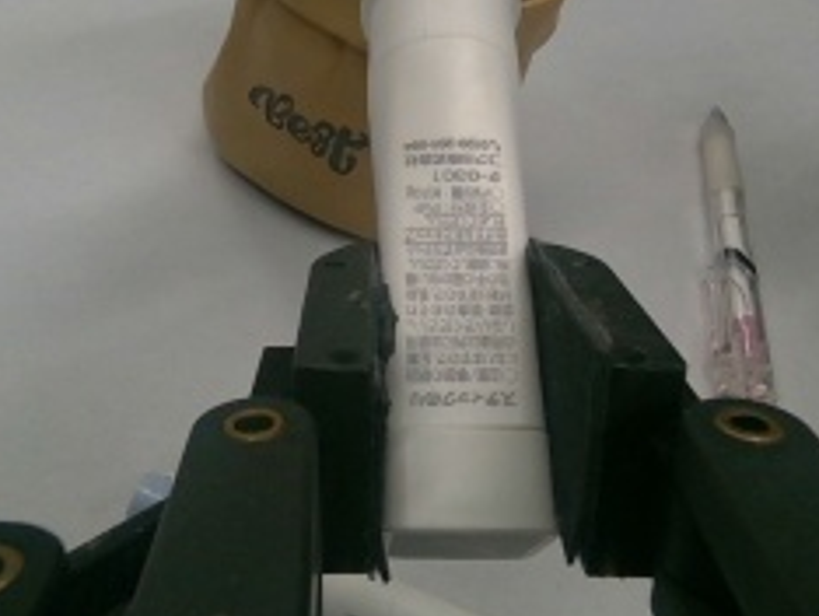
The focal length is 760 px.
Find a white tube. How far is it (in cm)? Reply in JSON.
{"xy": [470, 509], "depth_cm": 8.2}
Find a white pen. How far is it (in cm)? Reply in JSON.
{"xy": [736, 365], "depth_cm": 21.4}
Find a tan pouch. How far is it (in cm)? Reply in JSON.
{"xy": [285, 85], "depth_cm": 18.4}
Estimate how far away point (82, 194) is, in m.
0.204
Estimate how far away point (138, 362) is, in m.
0.175
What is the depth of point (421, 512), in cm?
8.3
